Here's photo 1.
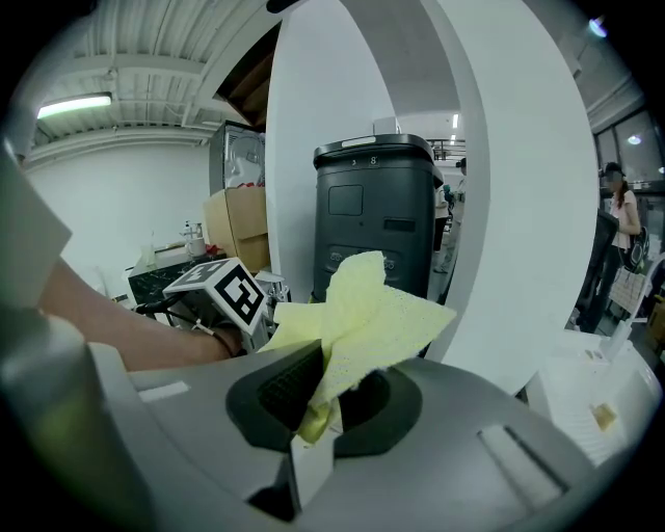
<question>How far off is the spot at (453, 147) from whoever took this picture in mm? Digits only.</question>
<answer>3744</answer>
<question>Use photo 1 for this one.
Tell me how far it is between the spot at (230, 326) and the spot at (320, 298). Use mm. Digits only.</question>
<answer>729</answer>
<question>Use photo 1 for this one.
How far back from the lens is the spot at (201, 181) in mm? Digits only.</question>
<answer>2262</answer>
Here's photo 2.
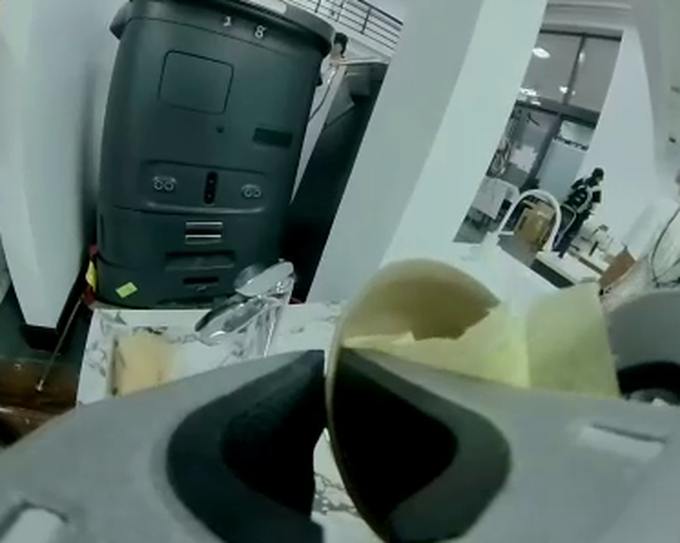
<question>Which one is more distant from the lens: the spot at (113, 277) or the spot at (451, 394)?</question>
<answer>spot at (113, 277)</answer>
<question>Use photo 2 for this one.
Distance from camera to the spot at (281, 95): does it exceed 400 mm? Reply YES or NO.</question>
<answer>YES</answer>
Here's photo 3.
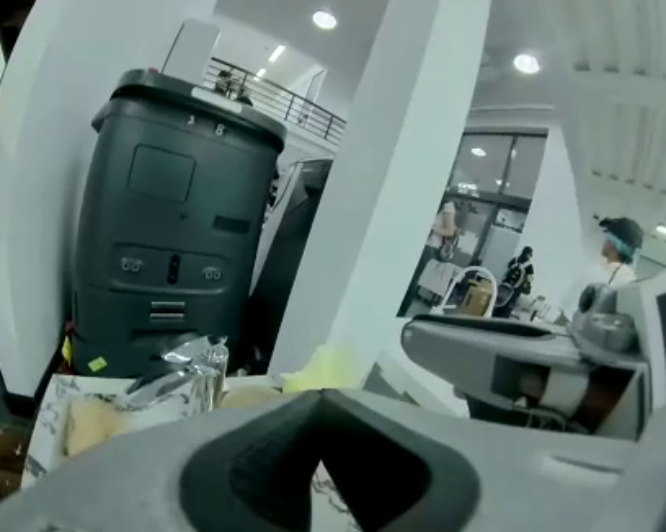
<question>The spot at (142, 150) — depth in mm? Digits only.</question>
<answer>479</answer>
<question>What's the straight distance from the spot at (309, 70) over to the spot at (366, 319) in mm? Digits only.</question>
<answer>6511</answer>
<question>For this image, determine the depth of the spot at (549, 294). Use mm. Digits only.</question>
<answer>3601</answer>
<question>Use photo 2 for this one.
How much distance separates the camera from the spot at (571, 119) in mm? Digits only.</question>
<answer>3952</answer>
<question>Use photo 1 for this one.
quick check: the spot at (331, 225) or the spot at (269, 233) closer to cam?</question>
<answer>spot at (331, 225)</answer>
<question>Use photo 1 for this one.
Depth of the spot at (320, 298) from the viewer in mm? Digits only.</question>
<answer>843</answer>
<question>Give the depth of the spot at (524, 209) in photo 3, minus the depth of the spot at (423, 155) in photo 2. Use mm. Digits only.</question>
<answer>4210</answer>
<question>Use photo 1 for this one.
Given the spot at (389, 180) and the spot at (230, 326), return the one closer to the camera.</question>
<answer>spot at (230, 326)</answer>
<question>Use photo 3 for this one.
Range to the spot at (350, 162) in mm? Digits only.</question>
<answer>607</answer>
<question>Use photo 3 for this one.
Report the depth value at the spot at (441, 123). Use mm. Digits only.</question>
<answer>526</answer>
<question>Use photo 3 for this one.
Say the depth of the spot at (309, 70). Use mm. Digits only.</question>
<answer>4977</answer>
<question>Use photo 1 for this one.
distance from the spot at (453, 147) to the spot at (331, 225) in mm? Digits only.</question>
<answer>6354</answer>
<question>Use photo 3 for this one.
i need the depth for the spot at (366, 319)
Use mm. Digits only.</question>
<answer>607</answer>
